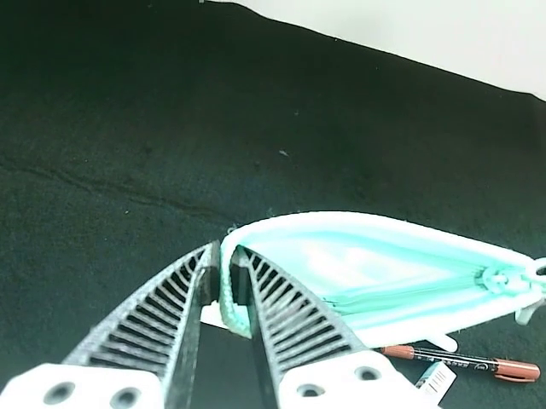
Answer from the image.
Q1. Please determine how far apart the surface at (380, 388) and the surface at (237, 279) are. Answer in a sentence.
A1. The vector from the surface at (380, 388) to the surface at (237, 279) has a length of 62 millimeters.

Q2. Which is at a greater distance from the camera, the surface at (275, 141) or the surface at (237, 279)? Answer in a sentence.
A2. Of the surface at (275, 141) and the surface at (237, 279), the one with the larger depth is the surface at (275, 141).

Q3. what depth is the surface at (146, 302) at
Answer in a sentence.
A3. The surface at (146, 302) has a depth from the camera of 104 millimeters.

Q4. Let me know the depth of the surface at (241, 254). Answer in a sentence.
A4. The surface at (241, 254) lies at roughly 130 millimeters from the camera.

Q5. need distance the surface at (252, 158) to the surface at (146, 302)
Answer in a sentence.
A5. The actual distance between the surface at (252, 158) and the surface at (146, 302) is close to 377 millimeters.

